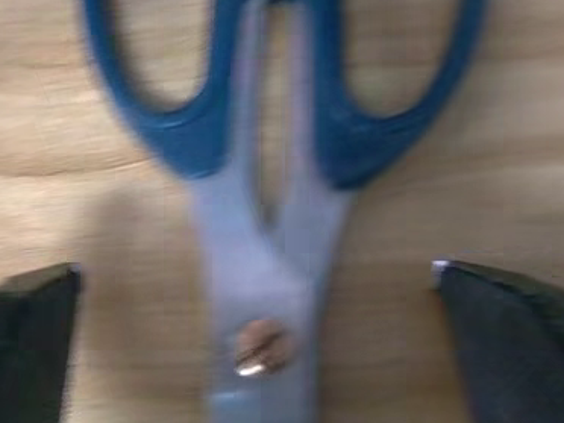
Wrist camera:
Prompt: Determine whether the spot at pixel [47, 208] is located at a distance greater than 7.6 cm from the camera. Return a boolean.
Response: True

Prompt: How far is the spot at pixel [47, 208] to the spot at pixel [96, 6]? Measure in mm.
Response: 44 mm

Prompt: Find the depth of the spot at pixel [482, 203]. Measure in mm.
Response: 114 mm

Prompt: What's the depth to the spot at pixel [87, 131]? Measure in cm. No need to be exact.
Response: 12 cm

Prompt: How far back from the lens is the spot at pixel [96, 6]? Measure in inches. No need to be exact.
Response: 5 in

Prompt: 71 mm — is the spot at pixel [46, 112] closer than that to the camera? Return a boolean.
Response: False

